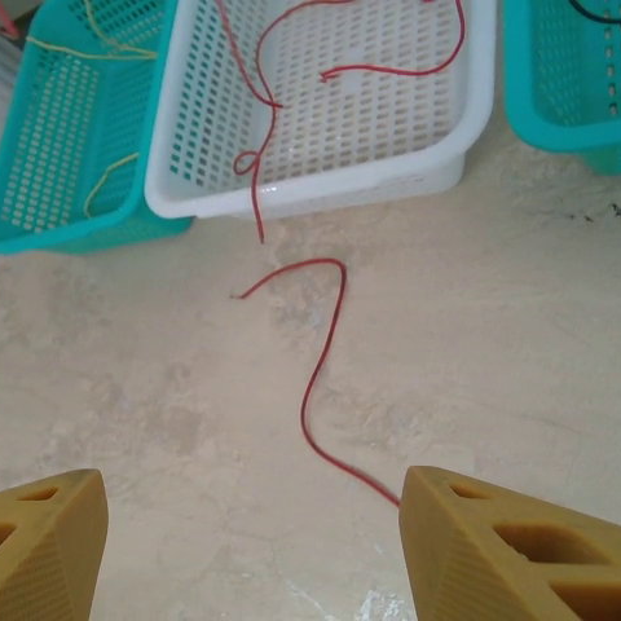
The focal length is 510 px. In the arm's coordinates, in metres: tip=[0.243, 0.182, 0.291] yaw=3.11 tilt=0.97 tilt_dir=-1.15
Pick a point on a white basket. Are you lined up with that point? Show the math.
White basket: at (365, 136)
Going straight down, the gripper lands at: (505, 499)
Gap right in the image ≈ -0.058 m
Gap up in the image ≈ 0.290 m
Image right, in the arm's axes = (cos(yaw), sin(yaw)) = (cos(3.11), sin(3.11)) = (-1.000, 0.032)
Image up, in the arm's axes = (-sin(yaw), cos(yaw)) = (-0.032, -1.000)
Move = gap right × image right + gap up × image up = -0.058 × (-1.000, 0.032) + 0.290 × (-0.032, -1.000) = (0.049, -0.292) m
New position = tip + move = (0.243, 0.182) + (0.049, -0.292) = (0.292, -0.110) m
Distance to move = √(0.049² + (-0.292)²) = 0.296 m
Lined up (within 0.02 m)? 0.296 ≥ 0.02, so no
